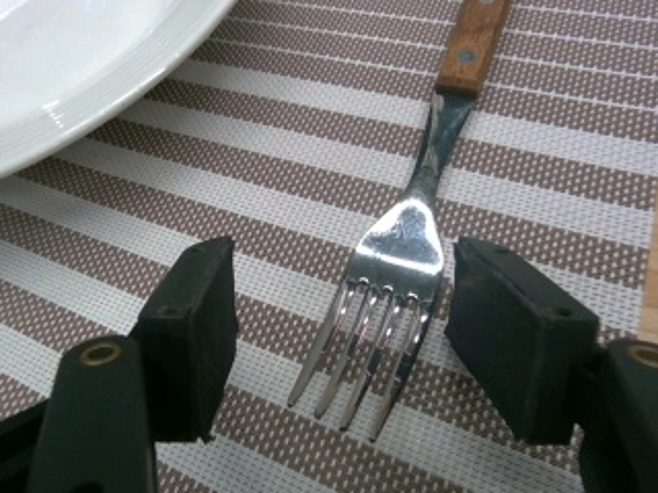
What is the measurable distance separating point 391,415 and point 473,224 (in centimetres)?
5.3

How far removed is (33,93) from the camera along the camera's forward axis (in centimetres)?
15.9

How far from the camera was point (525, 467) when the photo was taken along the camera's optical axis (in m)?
0.092

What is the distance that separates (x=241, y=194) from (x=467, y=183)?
64 millimetres

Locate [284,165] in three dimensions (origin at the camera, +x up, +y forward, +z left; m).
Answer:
(0.025, 0.135, 0.014)

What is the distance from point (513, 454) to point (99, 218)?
12.8 cm

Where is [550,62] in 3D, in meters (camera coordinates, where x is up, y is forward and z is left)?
(0.056, 0.140, -0.067)

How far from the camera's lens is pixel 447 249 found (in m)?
0.108

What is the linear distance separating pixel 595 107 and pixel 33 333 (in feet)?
0.559

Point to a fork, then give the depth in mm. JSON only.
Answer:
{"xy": [406, 247], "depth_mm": 106}

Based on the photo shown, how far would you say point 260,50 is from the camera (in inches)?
6.29

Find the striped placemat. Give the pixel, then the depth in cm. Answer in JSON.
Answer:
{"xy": [537, 144], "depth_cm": 12.7}

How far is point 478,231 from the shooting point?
0.117m

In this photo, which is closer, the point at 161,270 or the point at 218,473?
the point at 218,473

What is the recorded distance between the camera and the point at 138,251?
0.128 metres

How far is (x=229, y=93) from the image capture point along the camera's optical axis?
0.152m

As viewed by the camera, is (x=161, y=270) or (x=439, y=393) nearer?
(x=439, y=393)

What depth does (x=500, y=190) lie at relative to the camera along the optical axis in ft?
0.399

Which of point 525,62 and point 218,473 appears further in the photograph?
point 525,62
